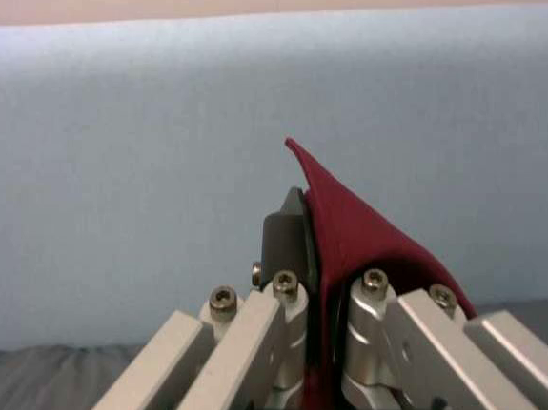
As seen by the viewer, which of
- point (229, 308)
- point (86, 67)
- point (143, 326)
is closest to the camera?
point (229, 308)

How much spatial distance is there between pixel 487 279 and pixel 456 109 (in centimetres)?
27.1

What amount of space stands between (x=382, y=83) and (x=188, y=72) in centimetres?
27.0

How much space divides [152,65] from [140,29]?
1.57 inches

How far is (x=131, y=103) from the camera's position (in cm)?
41.9

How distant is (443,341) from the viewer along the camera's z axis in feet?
0.225

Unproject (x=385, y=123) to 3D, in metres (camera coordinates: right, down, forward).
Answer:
(0.165, -0.090, 0.454)

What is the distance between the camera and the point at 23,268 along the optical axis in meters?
0.507

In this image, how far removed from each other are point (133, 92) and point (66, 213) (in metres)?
0.190

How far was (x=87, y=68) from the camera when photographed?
0.400 metres

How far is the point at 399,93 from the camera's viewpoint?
0.442 meters

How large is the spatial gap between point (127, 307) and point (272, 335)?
0.546 metres

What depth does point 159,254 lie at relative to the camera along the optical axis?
1.674ft

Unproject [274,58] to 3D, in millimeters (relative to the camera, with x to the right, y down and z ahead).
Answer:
(0, -150, 422)

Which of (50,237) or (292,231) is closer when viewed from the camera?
(292,231)

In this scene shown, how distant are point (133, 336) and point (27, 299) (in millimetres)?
180

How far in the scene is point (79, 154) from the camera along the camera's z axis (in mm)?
438

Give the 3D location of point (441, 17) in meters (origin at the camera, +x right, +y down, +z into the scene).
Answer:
(0.242, -0.203, 0.442)

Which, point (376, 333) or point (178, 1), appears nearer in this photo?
point (376, 333)

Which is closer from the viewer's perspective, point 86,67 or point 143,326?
point 86,67

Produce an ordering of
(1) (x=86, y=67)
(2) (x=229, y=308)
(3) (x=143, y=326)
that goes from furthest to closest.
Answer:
(3) (x=143, y=326), (1) (x=86, y=67), (2) (x=229, y=308)

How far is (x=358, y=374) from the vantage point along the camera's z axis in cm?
9.8

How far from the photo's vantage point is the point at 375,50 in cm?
42.8
